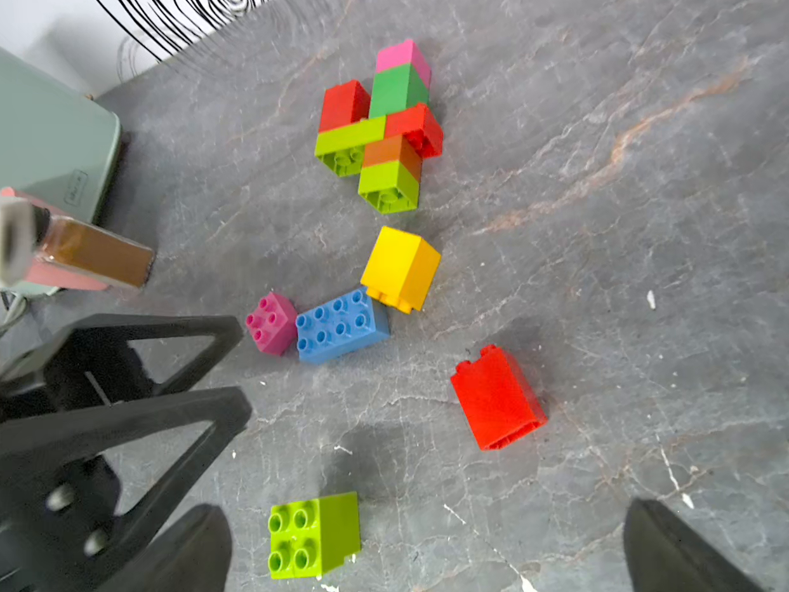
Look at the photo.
Ignore everything else; how wide is the long blue brick at column 343, row 325?

Approx. 3 cm.

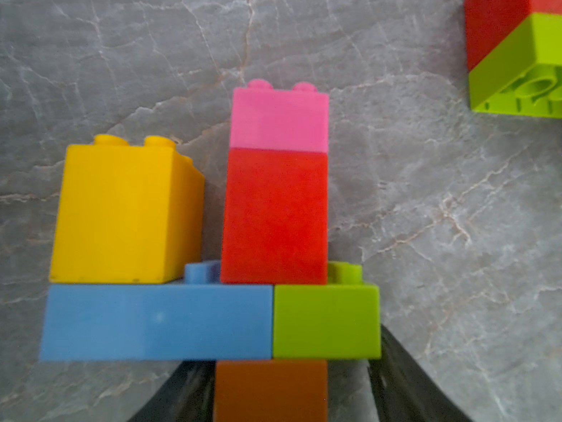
Ignore everything else; how wide is the pink brick?

Approx. 2 cm.

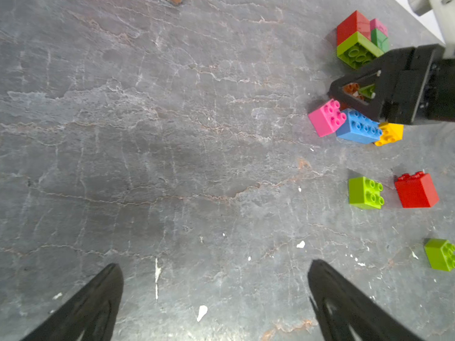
Ignore everything else; how wide is the pink square brick at column 327, row 118?

Approx. 4 cm.

